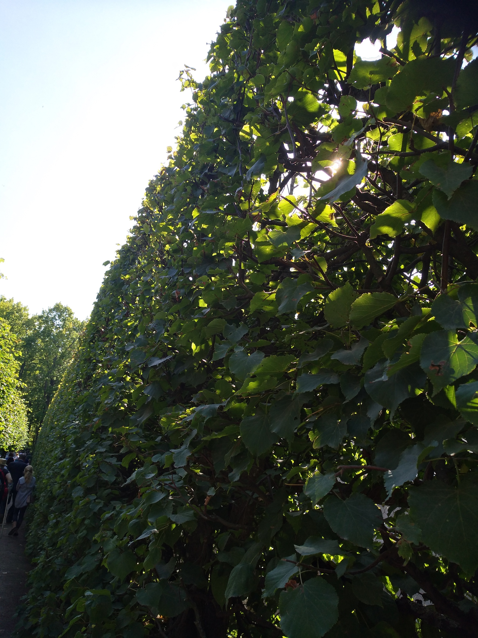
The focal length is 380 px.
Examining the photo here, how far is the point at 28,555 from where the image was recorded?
7.16 metres

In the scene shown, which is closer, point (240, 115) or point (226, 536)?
point (226, 536)

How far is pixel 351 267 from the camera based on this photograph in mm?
2342

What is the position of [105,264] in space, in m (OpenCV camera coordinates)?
(-2.50, -1.03, 7.18)

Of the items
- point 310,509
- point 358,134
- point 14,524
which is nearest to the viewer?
point 358,134

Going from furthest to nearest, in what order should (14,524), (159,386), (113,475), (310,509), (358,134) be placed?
(14,524) → (113,475) → (159,386) → (310,509) → (358,134)

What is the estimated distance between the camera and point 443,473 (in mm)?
1083

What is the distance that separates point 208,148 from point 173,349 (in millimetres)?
1619

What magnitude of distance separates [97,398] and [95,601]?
8.33ft

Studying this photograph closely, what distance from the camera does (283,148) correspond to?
201 cm

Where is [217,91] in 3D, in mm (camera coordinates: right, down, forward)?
(-167, -1767, 2969)

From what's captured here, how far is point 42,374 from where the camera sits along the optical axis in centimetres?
3741

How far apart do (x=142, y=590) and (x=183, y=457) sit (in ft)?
2.02

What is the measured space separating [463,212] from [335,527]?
2.67 ft

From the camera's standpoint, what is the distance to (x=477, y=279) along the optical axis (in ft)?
3.43

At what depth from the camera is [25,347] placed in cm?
3741

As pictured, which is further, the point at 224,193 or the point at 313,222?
the point at 224,193

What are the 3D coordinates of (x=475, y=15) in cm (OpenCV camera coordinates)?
(69, -89, 112)

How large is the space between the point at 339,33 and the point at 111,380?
343 centimetres

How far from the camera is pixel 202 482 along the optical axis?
2.05 metres

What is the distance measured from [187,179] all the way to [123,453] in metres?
2.74

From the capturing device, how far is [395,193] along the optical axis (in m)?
1.28

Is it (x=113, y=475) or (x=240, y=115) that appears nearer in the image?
(x=240, y=115)
